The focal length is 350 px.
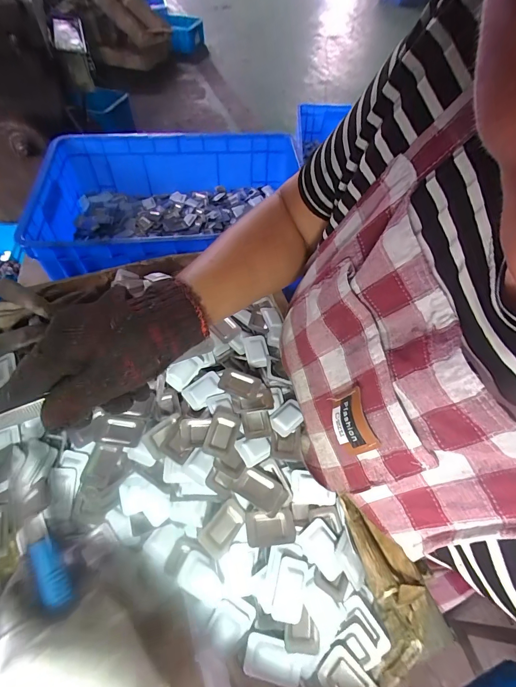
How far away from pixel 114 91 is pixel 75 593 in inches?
83.25

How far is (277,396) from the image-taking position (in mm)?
353

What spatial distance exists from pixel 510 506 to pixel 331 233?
219 mm

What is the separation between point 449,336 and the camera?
0.646ft

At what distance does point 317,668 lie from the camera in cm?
24.5

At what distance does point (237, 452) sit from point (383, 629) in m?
0.17

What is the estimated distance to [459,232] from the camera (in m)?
0.20

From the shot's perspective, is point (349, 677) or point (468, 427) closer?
point (468, 427)

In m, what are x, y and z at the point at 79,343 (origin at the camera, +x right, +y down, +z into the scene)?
(-0.124, 0.000, 0.240)

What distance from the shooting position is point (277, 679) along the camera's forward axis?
24.2cm

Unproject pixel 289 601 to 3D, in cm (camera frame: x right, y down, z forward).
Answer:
(2.3, 19.4, 25.6)

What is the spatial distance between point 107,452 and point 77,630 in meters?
0.13

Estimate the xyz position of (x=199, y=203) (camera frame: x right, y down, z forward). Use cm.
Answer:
(-13.4, -31.9, 80.3)

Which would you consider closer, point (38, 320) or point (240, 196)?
point (38, 320)

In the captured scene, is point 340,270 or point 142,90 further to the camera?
point 142,90

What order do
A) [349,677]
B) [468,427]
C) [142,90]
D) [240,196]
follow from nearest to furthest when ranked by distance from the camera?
[468,427]
[349,677]
[240,196]
[142,90]

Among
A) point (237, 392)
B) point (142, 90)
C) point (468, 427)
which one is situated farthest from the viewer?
point (142, 90)

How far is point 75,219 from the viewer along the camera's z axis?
740 millimetres

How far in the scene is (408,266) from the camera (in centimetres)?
21.5

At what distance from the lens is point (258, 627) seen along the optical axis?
0.25 m

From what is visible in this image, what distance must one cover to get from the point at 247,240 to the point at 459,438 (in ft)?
0.81

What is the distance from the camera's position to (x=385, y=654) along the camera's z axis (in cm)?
25.3

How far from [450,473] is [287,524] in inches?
5.46
